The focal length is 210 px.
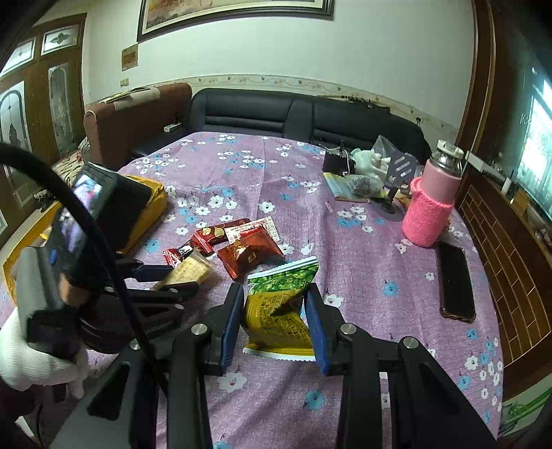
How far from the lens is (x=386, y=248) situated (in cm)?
29.9

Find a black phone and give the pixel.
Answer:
[455, 281]

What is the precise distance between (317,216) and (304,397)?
0.830 feet

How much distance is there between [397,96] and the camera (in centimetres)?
111.2

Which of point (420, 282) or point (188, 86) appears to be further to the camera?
point (188, 86)

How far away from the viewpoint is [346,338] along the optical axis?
7.2 centimetres

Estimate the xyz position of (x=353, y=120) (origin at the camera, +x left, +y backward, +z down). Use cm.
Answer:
(-51.4, -116.8, -73.2)

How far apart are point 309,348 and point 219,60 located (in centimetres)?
192.4

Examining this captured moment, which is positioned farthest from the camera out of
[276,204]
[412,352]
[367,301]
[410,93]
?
[410,93]

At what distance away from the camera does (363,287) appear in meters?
0.248

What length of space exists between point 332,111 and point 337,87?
0.911 ft

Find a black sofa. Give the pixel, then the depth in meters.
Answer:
(293,117), 1.234 meters

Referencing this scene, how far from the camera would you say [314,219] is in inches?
12.69

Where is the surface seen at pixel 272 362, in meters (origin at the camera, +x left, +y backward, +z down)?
(0.001, -0.177, 0.123)

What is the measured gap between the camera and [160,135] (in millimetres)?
1268

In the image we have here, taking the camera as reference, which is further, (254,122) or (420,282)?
(254,122)

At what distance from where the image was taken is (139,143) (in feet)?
3.849

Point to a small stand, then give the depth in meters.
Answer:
(401, 171), 0.344 meters

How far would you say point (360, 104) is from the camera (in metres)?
1.193

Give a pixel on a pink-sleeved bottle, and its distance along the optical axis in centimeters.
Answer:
(431,203), 26.1 centimeters

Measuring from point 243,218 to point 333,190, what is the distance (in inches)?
7.63
